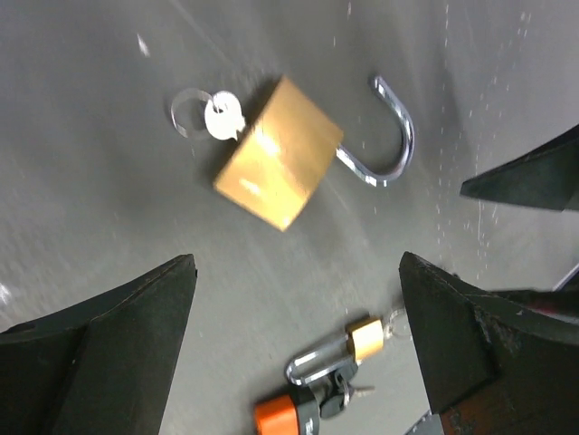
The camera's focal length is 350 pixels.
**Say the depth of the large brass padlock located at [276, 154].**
About 0.182 m.

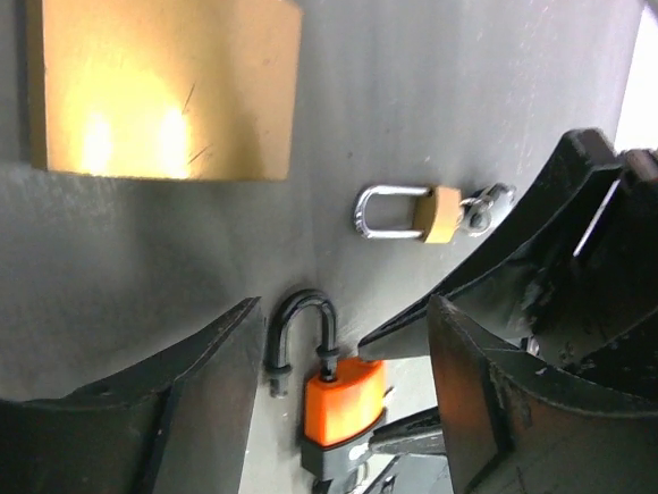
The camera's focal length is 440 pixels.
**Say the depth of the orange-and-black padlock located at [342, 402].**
About 0.185 m.

